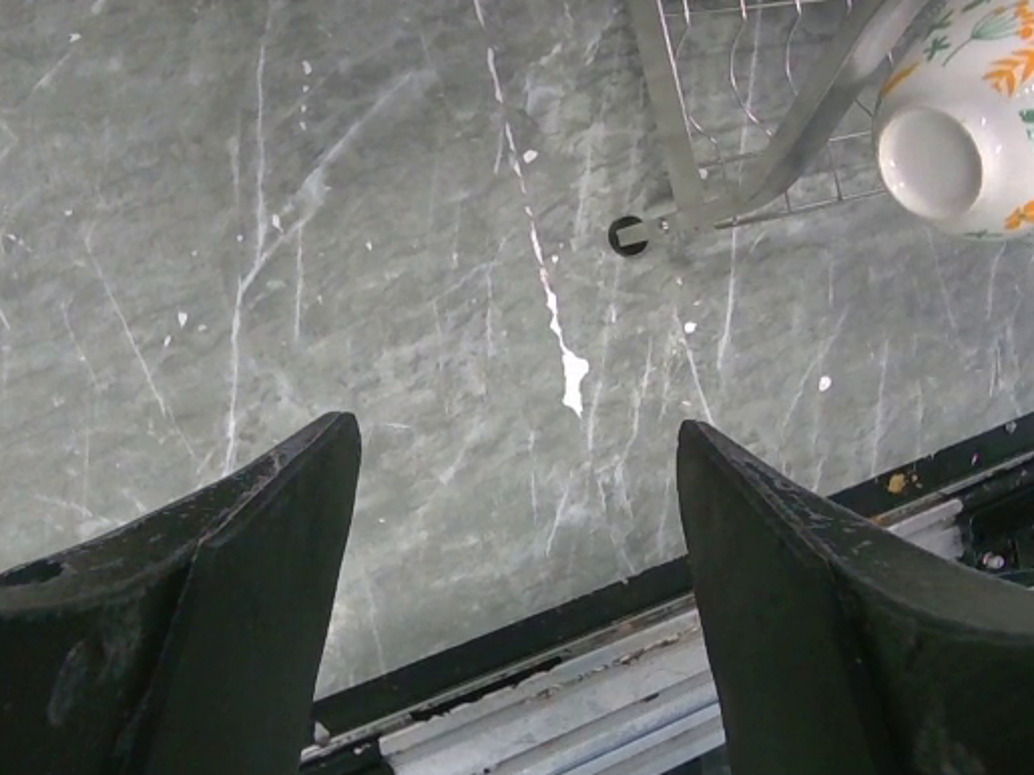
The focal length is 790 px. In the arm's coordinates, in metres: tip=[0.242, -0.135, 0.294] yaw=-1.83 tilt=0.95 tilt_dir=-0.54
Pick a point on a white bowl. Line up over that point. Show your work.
White bowl: pixel (972, 159)
Going straight down, the gripper lands at: (345, 380)
Gap right in the picture ≈ 0.228 m
Gap up in the picture ≈ 0.093 m
Picture right, in the arm's axes = (cos(yaw), sin(yaw)) = (cos(-1.83), sin(-1.83)) = (-0.256, -0.967)
Picture up, in the arm's axes = (-sin(yaw), cos(yaw)) = (0.967, -0.256)
Move = gap right * picture right + gap up * picture up = 0.228 * (-0.256, -0.967) + 0.093 * (0.967, -0.256) = (0.032, -0.244) m
Goal = tip + move = (0.242, -0.135) + (0.032, -0.244) = (0.274, -0.379) m
Distance to move = sqrt(0.032^2 + (-0.244)^2) = 0.246 m
Lined up already (within 0.02 m)? 0.246 >= 0.02, so no
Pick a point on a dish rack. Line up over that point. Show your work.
Dish rack: pixel (761, 39)
Going straight down, the gripper lands at: (345, 380)
Gap right in the picture ≈ 0.259 m
Gap up in the picture ≈ 0.216 m
Picture right, in the arm's axes = (cos(yaw), sin(yaw)) = (cos(-1.83), sin(-1.83)) = (-0.256, -0.967)
Picture up, in the arm's axes = (-sin(yaw), cos(yaw)) = (0.967, -0.256)
Move = gap right * picture right + gap up * picture up = 0.259 * (-0.256, -0.967) + 0.216 * (0.967, -0.256) = (0.143, -0.306) m
Goal = tip + move = (0.242, -0.135) + (0.143, -0.306) = (0.385, -0.441) m
Distance to move = sqrt(0.143^2 + (-0.306)^2) = 0.338 m
Lined up already (within 0.02 m)? 0.338 >= 0.02, so no
